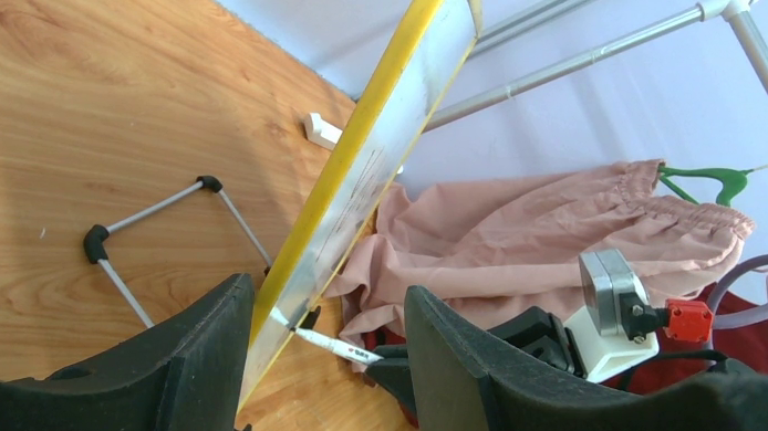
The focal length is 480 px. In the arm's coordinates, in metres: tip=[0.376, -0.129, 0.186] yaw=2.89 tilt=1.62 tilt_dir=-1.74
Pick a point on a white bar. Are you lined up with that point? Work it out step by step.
White bar: pixel (104, 263)
Where the gripper would land, going straight down: (14, 414)
Gap right in the picture ≈ 0.006 m
Gap up in the picture ≈ 0.094 m
Picture right, in the arm's axes = (cos(yaw), sin(yaw)) = (cos(2.89), sin(2.89)) = (-0.969, 0.249)
Picture up, in the arm's axes = (-sin(yaw), cos(yaw)) = (-0.249, -0.969)
Move = gap right × picture right + gap up × picture up = 0.006 × (-0.969, 0.249) + 0.094 × (-0.249, -0.969) = (-0.029, -0.090) m
Goal = tip + move = (0.376, -0.129) + (-0.029, -0.090) = (0.347, -0.219) m
Length of the move = √((-0.029)² + (-0.090)²) = 0.095 m
Lined up (within 0.02 m)? 0.095 ≥ 0.02, so no
